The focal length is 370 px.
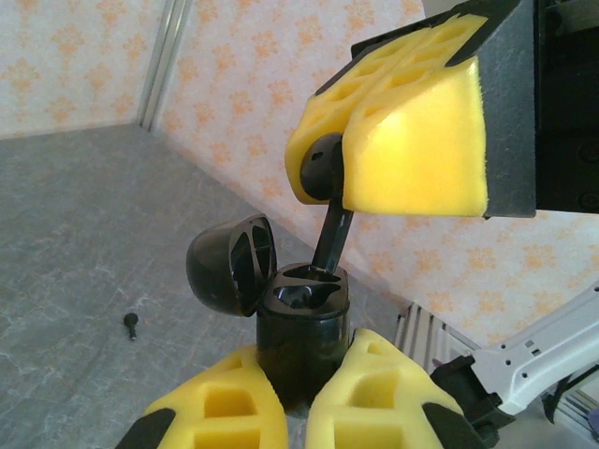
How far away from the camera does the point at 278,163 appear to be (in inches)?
30.96

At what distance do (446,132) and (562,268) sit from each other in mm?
723

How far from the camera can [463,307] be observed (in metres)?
0.736

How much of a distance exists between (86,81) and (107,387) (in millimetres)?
565

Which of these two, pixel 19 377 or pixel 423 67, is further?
pixel 19 377

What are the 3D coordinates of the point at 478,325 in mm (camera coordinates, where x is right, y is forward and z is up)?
(370, 736, -201)

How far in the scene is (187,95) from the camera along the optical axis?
814 millimetres

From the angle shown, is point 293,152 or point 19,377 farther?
point 19,377

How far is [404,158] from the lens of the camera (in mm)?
77

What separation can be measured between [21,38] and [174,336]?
0.496 meters

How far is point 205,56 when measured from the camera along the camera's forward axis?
766 mm

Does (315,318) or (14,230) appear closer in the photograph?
(315,318)

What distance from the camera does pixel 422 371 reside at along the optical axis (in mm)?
73

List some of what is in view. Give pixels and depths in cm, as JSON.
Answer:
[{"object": "black charging case", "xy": [301, 317], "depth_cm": 7.3}, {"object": "loose black earbud", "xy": [133, 325], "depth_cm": 43.1}]

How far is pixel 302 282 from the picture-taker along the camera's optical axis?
0.087 m

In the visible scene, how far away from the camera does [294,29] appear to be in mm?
681

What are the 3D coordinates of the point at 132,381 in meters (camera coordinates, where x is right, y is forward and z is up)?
(-0.172, 0.387, -0.165)

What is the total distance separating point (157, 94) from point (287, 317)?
0.860 m
